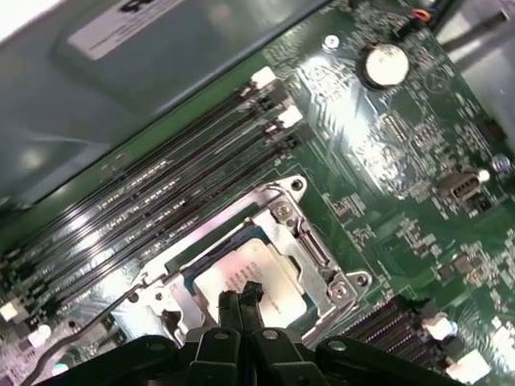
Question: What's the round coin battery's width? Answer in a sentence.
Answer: A gripper closing on the round coin battery needs an opening of about 2.3cm.

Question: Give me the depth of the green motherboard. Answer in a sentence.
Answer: The green motherboard sits 18.7cm from the camera.

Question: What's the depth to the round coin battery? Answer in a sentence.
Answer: From the viewpoint of this photo, the round coin battery is 18.1cm away.

